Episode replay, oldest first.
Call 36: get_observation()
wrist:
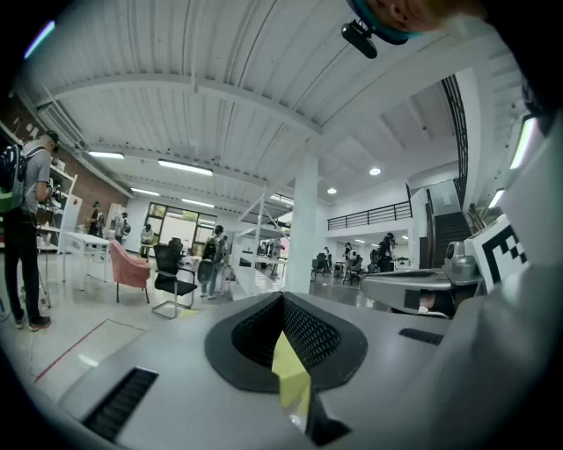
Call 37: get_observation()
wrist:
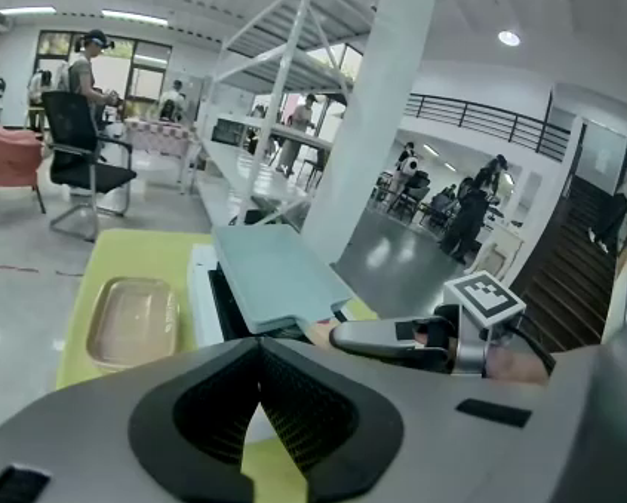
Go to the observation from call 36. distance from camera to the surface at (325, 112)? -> 1.34 m.
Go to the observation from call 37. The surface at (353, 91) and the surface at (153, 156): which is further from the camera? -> That would be the surface at (153, 156).
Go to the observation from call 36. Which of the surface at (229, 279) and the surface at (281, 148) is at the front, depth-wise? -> The surface at (281, 148), by the look of it.
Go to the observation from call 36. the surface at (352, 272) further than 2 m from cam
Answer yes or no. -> Yes.
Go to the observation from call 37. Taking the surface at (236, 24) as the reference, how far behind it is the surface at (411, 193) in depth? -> By about 1.71 m.
